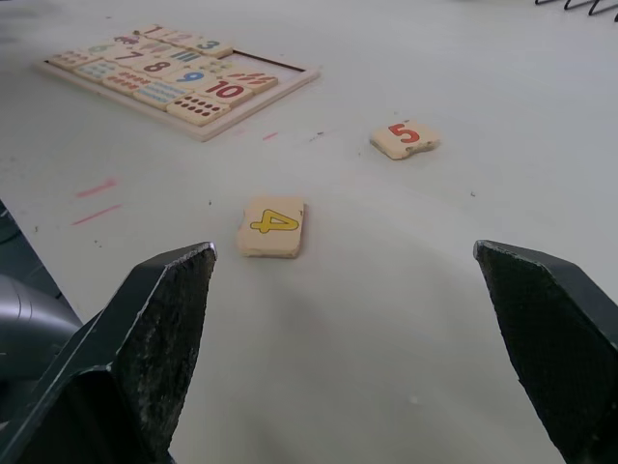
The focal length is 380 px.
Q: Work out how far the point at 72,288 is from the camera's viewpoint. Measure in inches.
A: Somewhere near 6 in.
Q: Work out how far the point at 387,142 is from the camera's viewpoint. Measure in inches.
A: Somewhere near 8 in.
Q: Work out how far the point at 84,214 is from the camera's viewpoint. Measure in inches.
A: Somewhere near 7 in.
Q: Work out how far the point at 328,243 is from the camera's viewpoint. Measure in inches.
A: Somewhere near 6 in.
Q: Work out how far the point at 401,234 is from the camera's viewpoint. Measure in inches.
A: Somewhere near 7 in.
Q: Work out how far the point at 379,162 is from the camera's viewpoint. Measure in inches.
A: Somewhere near 8 in.
